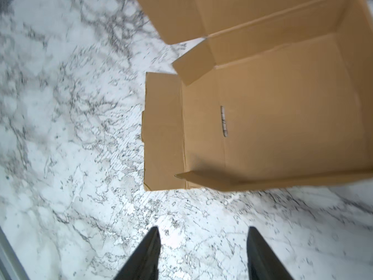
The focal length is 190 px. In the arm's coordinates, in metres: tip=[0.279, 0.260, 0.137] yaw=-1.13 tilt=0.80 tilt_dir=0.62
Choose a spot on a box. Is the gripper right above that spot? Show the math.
Box: at (291, 110)
Spot straight below the gripper: (226, 218)
Error right in the image ≈ 0.081 m
Error up in the image ≈ 0.113 m
Image right, in the arm's axes = (cos(yaw), sin(yaw)) = (cos(-1.13), sin(-1.13)) = (0.427, -0.904)
Image up, in the arm's axes = (-sin(yaw), cos(yaw)) = (0.904, 0.427)
Move = error right × image right + error up × image up = 0.081 × (0.427, -0.904) + 0.113 × (0.904, 0.427) = (0.137, -0.025) m
New position = tip + move = (0.279, 0.260) + (0.137, -0.025) = (0.416, 0.235) m
Length of the move = √(0.137² + (-0.025)²) = 0.139 m
Lined up (within 0.02 m)? 0.139 ≥ 0.02, so no
